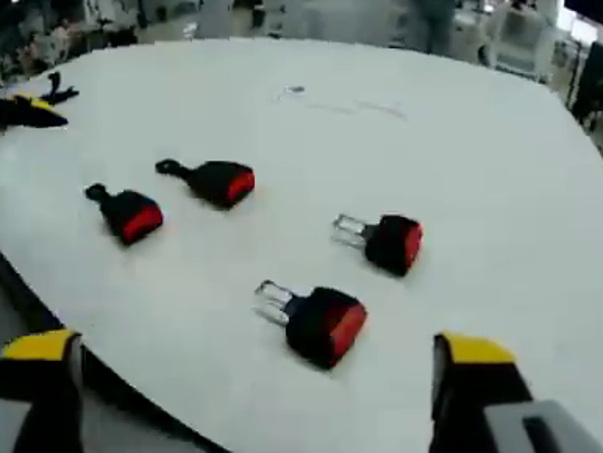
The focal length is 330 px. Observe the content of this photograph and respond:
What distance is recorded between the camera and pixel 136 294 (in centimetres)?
27.7

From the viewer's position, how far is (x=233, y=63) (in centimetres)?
122.7

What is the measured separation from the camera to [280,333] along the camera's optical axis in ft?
0.864

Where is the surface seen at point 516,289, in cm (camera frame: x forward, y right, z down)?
(30.9, 24.5, 7.6)

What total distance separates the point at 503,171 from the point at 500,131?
0.273m

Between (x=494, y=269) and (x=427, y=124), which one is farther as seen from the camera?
(x=427, y=124)

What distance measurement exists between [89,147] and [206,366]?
520mm

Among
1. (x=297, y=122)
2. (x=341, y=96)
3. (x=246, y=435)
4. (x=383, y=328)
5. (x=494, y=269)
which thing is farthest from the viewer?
(x=341, y=96)

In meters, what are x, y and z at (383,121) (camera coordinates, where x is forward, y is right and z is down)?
(0.698, 0.190, -0.230)

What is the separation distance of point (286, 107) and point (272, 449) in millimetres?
700

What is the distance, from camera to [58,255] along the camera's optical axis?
0.299 m

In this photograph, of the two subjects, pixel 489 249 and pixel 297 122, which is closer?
pixel 489 249

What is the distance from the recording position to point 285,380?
9.05 inches

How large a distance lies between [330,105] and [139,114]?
46.8cm

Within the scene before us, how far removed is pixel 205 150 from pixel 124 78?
2.783ft

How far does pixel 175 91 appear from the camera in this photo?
2.800ft

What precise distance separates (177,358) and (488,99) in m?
1.255

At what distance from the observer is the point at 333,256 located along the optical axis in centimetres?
34.4

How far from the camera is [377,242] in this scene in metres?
0.326

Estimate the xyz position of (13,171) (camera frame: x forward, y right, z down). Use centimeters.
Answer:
(44.5, -54.7, -9.4)

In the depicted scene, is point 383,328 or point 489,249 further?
point 489,249

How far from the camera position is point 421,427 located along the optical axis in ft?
0.655

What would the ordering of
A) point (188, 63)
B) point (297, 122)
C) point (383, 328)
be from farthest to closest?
point (188, 63) > point (297, 122) > point (383, 328)
